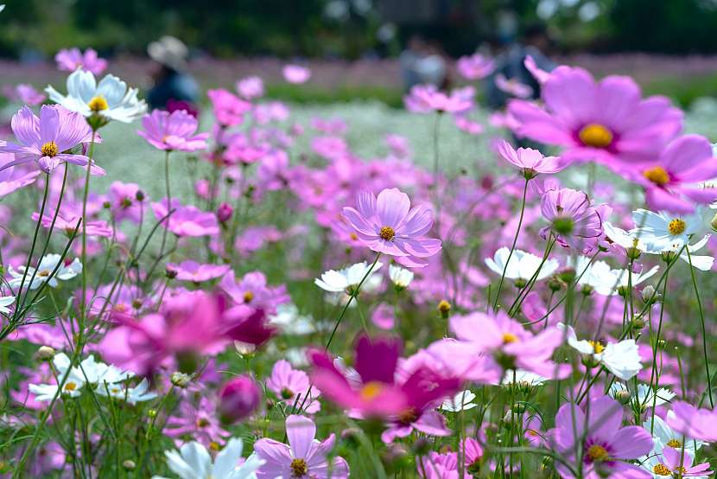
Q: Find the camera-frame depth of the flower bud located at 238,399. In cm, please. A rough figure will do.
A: 53 centimeters
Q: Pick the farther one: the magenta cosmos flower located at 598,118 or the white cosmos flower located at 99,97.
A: The white cosmos flower
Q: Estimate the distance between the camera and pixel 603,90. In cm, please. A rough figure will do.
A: 55 centimeters
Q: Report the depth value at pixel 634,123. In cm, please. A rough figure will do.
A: 55 centimeters
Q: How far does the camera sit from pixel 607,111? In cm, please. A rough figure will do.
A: 55 centimeters
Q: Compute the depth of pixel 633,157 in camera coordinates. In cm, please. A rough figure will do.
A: 53 centimeters
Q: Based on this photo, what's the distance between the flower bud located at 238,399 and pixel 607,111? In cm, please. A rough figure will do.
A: 22 centimeters
